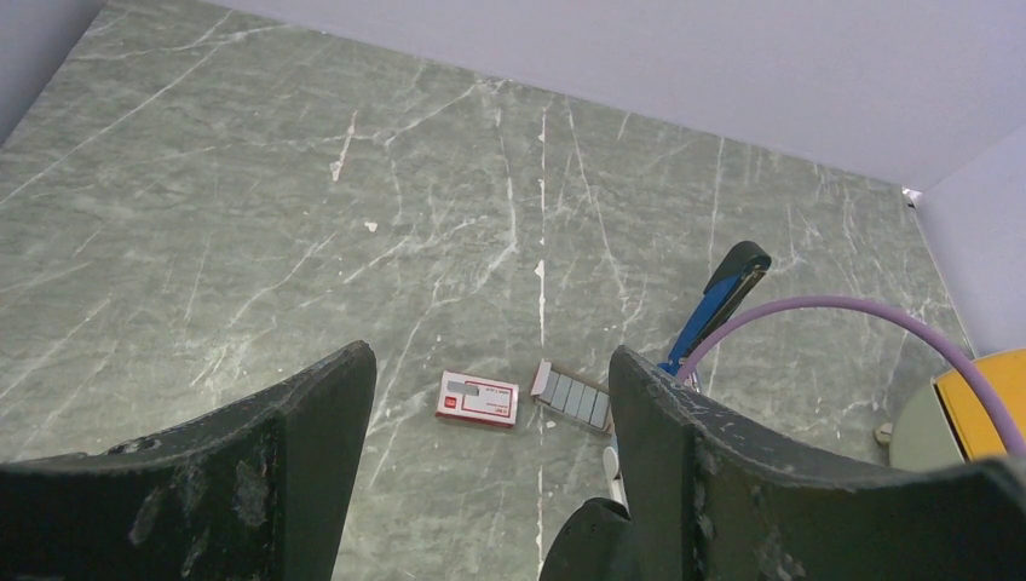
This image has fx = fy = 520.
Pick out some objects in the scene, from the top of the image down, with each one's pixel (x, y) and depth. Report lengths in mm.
1. blue and black stapler: [745, 264], 429 mm
2. red and white box: [466, 397], 451 mm

